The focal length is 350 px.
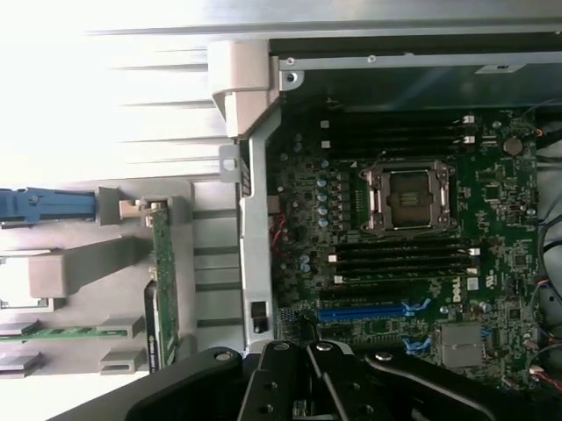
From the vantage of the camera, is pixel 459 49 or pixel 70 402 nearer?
pixel 459 49

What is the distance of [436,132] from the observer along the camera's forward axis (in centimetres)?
35.8

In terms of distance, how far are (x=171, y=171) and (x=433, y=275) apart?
0.300m

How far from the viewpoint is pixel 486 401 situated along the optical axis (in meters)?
0.077

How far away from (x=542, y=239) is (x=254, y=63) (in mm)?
356

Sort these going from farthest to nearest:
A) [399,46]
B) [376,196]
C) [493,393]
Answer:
[376,196]
[399,46]
[493,393]

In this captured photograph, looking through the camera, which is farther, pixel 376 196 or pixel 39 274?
pixel 376 196

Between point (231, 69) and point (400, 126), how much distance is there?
8.57 inches

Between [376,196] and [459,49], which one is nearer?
[459,49]

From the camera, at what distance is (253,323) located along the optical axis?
0.689ft

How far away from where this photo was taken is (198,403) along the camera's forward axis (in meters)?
0.090

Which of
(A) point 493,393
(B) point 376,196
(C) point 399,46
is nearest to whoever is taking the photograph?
(A) point 493,393

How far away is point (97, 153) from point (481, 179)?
0.413 metres

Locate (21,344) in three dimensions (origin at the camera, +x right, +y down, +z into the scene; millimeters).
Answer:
(-277, 139, 366)

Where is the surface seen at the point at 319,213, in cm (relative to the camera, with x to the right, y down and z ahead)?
(4.0, -0.1, 35.8)

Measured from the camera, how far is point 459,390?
82 mm

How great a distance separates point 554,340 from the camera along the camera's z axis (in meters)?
0.367

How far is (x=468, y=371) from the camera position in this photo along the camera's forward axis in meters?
0.370

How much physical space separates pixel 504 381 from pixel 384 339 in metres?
0.142

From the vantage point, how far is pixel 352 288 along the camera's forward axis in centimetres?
36.1

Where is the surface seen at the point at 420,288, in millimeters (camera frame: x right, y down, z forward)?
(148, 79, 365)

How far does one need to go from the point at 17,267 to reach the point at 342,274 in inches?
13.08

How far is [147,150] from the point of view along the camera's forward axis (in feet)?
1.217
